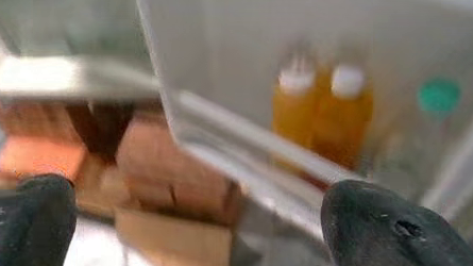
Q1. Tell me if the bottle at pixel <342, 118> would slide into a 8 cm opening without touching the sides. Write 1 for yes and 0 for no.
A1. 1

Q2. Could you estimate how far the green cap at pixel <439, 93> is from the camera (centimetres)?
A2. I'd estimate 34.4 cm.

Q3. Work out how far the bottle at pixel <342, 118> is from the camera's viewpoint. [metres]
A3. 0.435 m from the camera.

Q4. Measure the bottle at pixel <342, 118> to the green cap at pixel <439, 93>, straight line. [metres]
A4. Roughly 0.101 m in a straight line.

